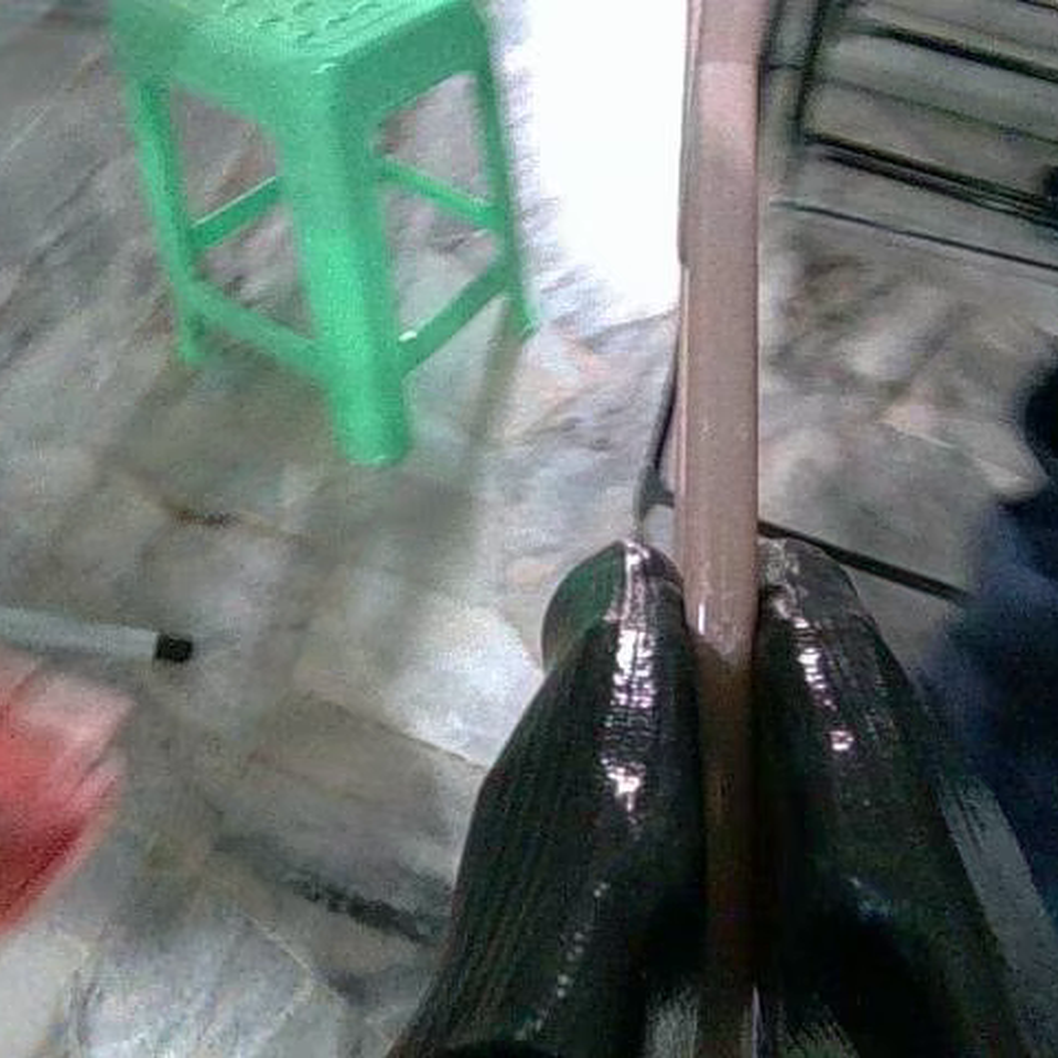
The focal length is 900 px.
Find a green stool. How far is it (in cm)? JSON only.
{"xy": [316, 71], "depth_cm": 66.1}
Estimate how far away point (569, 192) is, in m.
1.235
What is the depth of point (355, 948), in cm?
67.9
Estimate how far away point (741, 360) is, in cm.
9.1
